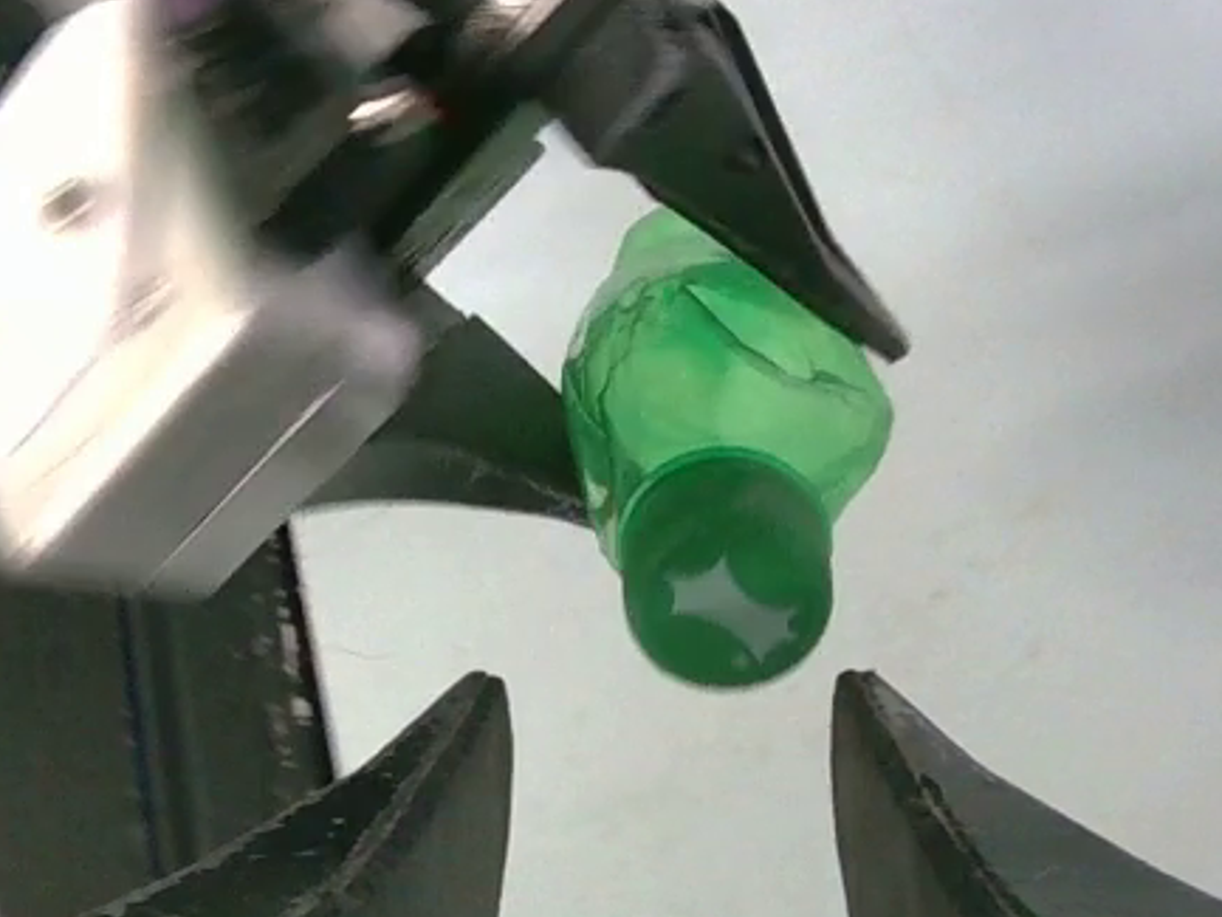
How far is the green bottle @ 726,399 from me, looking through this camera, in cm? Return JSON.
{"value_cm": 19.8}
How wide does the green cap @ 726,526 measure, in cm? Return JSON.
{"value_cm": 3.0}
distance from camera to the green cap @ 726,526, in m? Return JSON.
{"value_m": 0.169}
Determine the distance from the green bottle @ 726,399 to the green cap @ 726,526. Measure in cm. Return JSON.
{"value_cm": 3.6}
